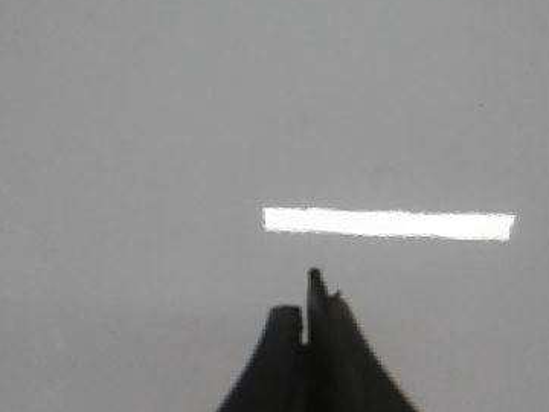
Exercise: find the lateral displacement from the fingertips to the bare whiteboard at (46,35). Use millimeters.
left by 122

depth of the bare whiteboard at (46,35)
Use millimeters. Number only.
350

